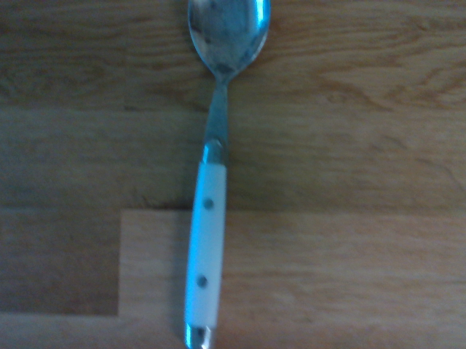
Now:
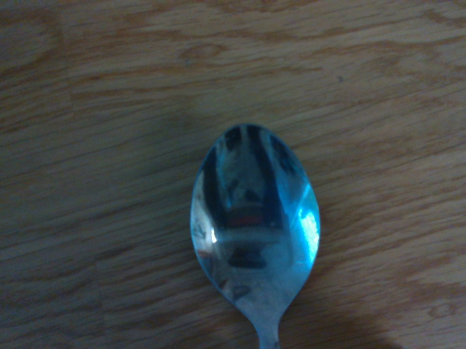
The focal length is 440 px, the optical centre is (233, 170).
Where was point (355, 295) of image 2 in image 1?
[283, 77]
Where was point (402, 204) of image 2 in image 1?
[330, 28]
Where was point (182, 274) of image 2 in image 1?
[179, 42]
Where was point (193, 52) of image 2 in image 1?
out of view
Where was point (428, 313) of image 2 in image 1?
[327, 98]
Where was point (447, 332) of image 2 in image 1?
[334, 110]
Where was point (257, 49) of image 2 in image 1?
out of view
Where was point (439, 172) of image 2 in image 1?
[362, 13]
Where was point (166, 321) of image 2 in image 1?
[163, 68]
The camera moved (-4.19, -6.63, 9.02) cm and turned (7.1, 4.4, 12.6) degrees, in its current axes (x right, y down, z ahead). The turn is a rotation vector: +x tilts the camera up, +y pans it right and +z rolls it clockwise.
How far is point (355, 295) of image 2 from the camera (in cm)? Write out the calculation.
In image 1: (283, 77)
Lens distortion: small
Corrected for the turn = (283, 77) rotated by (-7.1, -4.4, -12.6) degrees = (234, 128)
Shift in y = 128 − 295 = -167 px
Pixels from centre = 128 − 170 = -42 px
Depth = (focal length × move down − pixels from centre × move ahead) ÷ shift = (440 × (-6.63) − (-42) × 9.02) ÷ (-167) = (-2917.2 − (-378.84)) ÷ (-167) = -2538.36 ÷ (-167) = 15.2 cm
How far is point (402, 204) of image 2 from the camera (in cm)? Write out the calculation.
In image 1: (330, 28)
Lens distortion: small
Corrected for the turn = (330, 28) rotated by (-7.1, -4.4, -12.6) degrees = (267, 74)
Shift in x = 267 − 402 = -135 px
Pixels from centre = 267 − 233 = 34 px
Depth = (focal length × move right − pixels from centre × move ahead) ÷ shift = (440 × (-4.19) − 34 × 9.02) ÷ (-135) = (-1843.6 − 306.68) ÷ (-135) = -2150.28 ÷ (-135) = 15.9 cm
